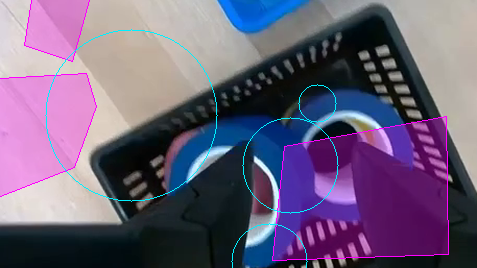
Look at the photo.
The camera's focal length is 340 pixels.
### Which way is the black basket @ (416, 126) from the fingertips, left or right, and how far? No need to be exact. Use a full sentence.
The off-center distance of the black basket @ (416, 126) from the gripper centerline is 0.06m right.

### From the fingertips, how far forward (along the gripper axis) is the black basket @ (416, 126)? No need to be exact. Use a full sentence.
Measured along the approach axis, the fingertips are short of the black basket @ (416, 126) by 0.06m.

